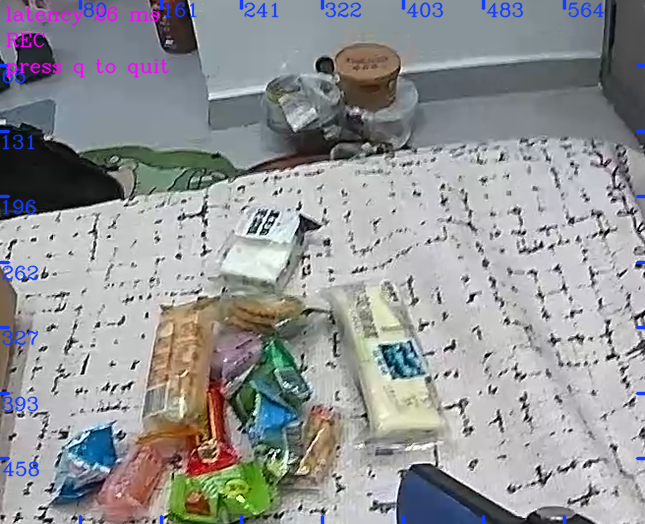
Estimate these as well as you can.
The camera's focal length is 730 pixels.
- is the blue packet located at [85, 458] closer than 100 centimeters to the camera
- yes
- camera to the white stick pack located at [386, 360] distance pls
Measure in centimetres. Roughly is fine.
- 45 centimeters
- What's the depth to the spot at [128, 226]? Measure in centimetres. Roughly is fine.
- 62 centimeters
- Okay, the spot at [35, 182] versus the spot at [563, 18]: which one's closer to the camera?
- the spot at [35, 182]
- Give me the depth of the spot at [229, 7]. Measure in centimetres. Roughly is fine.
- 151 centimeters
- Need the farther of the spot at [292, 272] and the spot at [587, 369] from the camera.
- the spot at [292, 272]
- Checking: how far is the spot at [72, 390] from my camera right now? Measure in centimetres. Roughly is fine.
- 50 centimeters
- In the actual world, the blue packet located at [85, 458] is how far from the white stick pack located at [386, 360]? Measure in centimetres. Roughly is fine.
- 20 centimeters
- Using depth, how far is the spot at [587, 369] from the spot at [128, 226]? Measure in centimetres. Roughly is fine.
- 39 centimeters
